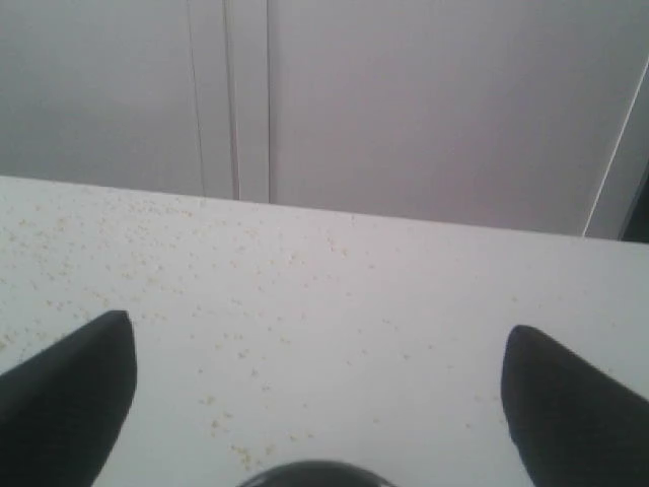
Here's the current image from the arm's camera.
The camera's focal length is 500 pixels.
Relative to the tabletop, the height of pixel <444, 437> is 0 millimeters.
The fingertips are 116 millimeters off the tabletop.
